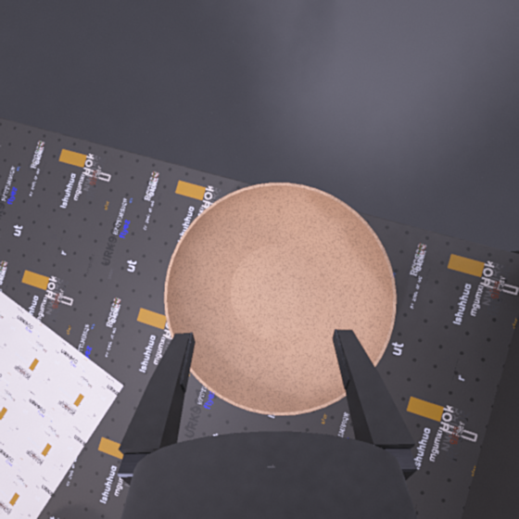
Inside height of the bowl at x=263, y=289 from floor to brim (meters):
0.065
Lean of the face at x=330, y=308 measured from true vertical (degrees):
58
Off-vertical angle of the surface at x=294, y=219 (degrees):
47
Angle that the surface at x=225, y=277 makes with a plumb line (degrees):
58
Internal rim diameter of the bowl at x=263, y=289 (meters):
0.215
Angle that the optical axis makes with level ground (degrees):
84
